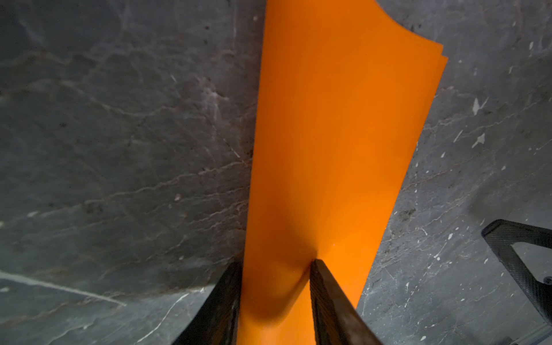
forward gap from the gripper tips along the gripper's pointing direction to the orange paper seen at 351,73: 2.2 cm.
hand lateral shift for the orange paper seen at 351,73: Right: 3.1 cm.
